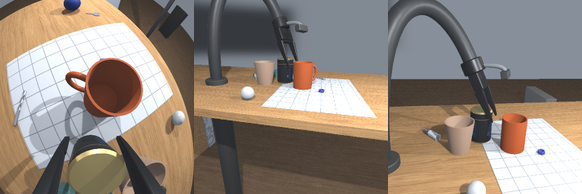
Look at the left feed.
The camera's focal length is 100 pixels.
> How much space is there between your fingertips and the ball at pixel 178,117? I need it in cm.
24.8 centimetres.
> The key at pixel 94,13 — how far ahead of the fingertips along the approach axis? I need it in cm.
24.6 centimetres.
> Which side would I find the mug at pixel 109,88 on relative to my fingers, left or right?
Right.
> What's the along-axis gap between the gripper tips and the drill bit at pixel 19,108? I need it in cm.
7.8 centimetres.
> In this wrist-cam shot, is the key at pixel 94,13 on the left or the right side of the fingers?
Right.
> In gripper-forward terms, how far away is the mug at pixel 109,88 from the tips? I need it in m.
0.112 metres.
